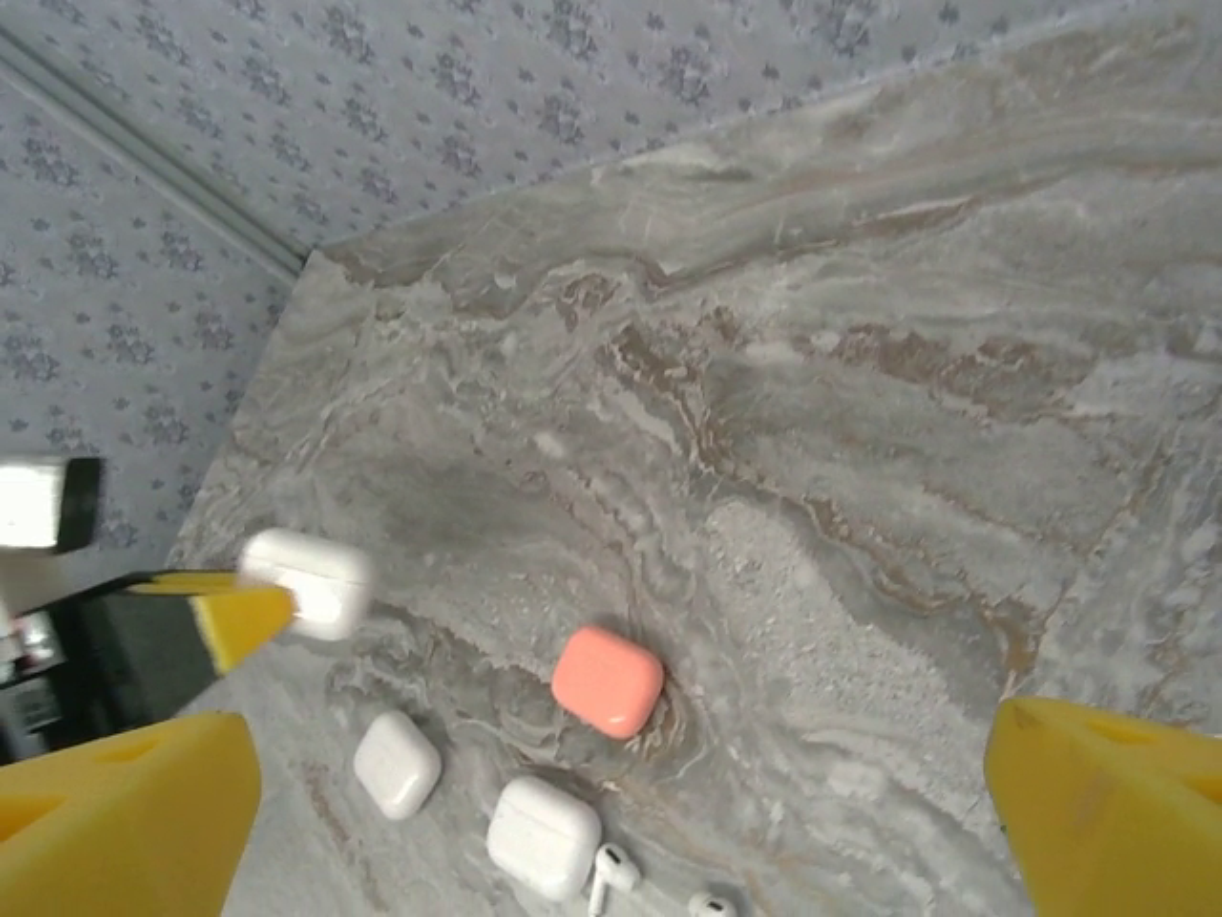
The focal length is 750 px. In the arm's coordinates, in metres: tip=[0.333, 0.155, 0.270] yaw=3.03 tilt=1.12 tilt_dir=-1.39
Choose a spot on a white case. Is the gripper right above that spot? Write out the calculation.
White case: at (545, 831)
Spot straight below the gripper: (980, 878)
Error right in the image ≈ -0.183 m
Error up in the image ≈ 0.029 m
Image right, in the arm's axes = (cos(yaw), sin(yaw)) = (cos(3.03), sin(3.03)) = (-0.994, 0.111)
Image up, in the arm's axes = (-sin(yaw), cos(yaw)) = (-0.111, -0.994)
Move = error right * image right + error up * image up = -0.183 * (-0.994, 0.111) + 0.029 * (-0.111, -0.994) = (0.179, -0.049) m
New position = tip + move = (0.333, 0.155) + (0.179, -0.049) = (0.512, 0.106) m
Distance to move = sqrt(0.179^2 + (-0.049)^2) = 0.186 m
Lined up (within 0.02 m)? 0.186 >= 0.02, so no
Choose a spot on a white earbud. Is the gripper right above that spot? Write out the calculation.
White earbud: at (617, 870)
Spot straight below the gripper: (980, 878)
Error right in the image ≈ -0.149 m
Error up in the image ≈ 0.011 m
Image right, in the arm's axes = (cos(yaw), sin(yaw)) = (cos(3.03), sin(3.03)) = (-0.994, 0.111)
Image up, in the arm's axes = (-sin(yaw), cos(yaw)) = (-0.111, -0.994)
Move = error right * image right + error up * image up = -0.149 * (-0.994, 0.111) + 0.011 * (-0.111, -0.994) = (0.147, -0.027) m
New position = tip + move = (0.333, 0.155) + (0.147, -0.027) = (0.480, 0.128) m
Distance to move = sqrt(0.147^2 + (-0.027)^2) = 0.149 m
Lined up (within 0.02 m)? 0.149 >= 0.02, so no
